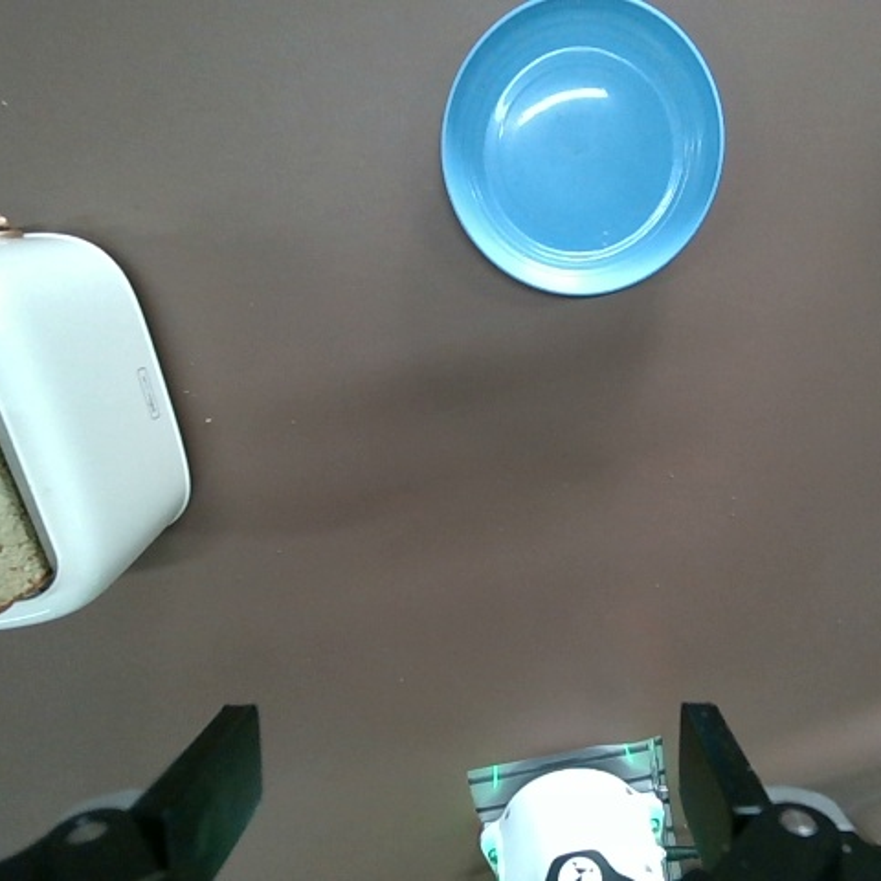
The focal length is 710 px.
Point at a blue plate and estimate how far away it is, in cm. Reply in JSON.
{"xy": [582, 123], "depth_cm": 50.5}
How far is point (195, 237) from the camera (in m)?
0.52
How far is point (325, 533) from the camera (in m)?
0.60
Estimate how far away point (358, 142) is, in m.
0.50
